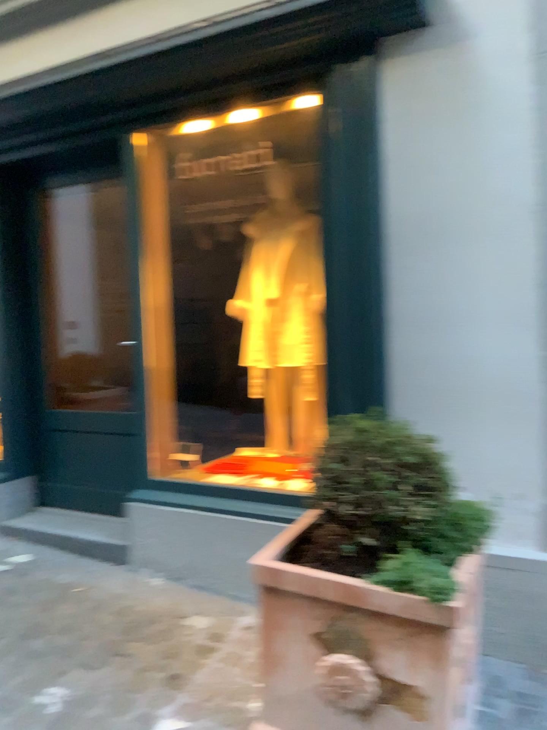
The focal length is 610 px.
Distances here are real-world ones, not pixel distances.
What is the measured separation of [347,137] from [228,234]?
116 centimetres

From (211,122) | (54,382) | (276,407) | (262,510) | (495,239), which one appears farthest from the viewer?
(54,382)

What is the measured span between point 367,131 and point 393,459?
50.5 inches

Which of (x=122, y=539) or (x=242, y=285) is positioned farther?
(x=242, y=285)

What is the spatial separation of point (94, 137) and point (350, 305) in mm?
1536

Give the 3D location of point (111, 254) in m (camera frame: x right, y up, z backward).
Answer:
(-0.77, 0.49, -2.89)

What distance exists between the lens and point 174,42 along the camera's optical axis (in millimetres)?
2451

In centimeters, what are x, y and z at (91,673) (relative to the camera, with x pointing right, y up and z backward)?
(-61, -107, -206)

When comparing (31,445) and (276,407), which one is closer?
(276,407)

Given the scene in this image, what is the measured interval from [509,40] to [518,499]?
1.62 meters

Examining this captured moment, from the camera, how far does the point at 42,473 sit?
3.63 meters

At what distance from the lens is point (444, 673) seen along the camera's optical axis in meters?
1.55

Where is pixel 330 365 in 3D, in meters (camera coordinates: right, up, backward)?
(0.23, -0.03, -2.39)

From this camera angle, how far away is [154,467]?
3.01 meters

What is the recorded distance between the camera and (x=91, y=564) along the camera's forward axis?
2918 millimetres

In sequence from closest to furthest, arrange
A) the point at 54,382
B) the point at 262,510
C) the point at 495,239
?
the point at 495,239, the point at 262,510, the point at 54,382

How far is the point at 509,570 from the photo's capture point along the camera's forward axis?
2.07 m

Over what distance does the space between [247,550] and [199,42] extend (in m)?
2.13

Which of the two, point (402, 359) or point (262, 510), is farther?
point (262, 510)

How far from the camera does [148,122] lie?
112 inches

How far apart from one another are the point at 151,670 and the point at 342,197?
1.84 meters

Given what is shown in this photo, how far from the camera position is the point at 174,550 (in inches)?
112

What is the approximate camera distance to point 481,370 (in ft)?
7.34
